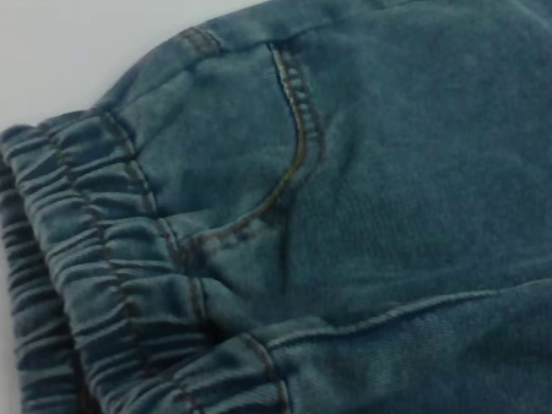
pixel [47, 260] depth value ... 0.254 metres
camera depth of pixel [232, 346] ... 0.244 metres
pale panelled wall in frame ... no
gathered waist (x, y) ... [99, 321]
